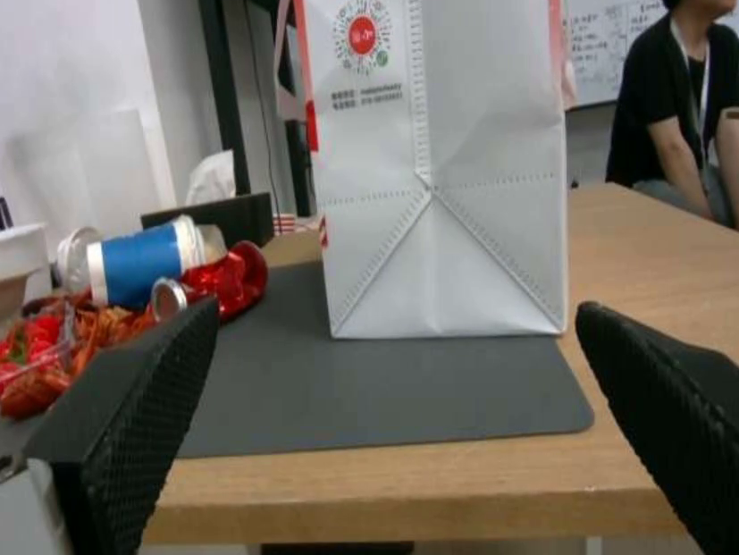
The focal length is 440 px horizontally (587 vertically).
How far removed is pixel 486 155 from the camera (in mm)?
315

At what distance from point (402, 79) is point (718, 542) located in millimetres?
291

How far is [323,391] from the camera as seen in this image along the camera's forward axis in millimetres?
300

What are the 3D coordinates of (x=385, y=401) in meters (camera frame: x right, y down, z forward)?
(0.011, 0.059, 0.273)

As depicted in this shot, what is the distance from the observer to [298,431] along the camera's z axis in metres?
0.264

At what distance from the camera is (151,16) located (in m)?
0.845

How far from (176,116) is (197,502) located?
820 mm

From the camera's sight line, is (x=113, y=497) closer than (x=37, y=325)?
Yes

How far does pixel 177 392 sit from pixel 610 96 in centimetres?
276.8

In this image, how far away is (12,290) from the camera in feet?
1.652

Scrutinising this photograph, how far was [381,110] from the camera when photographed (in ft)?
1.095

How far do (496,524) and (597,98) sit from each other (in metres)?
2.624

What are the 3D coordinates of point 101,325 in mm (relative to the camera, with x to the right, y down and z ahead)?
(-280, 38, 444)

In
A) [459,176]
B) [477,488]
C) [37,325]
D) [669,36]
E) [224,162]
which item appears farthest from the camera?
[669,36]

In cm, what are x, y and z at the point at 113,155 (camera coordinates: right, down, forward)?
(-50.4, -18.1, 84.4)

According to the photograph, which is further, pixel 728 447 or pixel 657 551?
pixel 657 551

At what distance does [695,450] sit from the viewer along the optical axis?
81 mm

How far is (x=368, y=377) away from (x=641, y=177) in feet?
5.168

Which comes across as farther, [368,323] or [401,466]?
[368,323]

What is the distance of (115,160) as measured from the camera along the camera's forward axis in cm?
84.4

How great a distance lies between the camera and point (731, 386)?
0.081 meters

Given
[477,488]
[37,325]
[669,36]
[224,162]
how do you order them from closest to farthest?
1. [477,488]
2. [37,325]
3. [224,162]
4. [669,36]

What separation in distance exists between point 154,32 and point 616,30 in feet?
7.648
